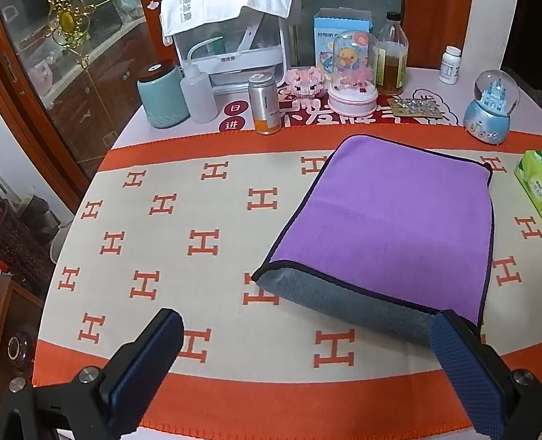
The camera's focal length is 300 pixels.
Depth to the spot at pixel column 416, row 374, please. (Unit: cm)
27.6
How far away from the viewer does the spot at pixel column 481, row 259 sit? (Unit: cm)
33.7
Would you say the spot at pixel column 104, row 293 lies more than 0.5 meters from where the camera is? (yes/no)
no
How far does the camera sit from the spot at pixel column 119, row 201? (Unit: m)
0.515
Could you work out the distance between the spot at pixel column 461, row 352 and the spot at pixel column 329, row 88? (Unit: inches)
23.1
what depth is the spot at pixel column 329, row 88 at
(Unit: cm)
56.7
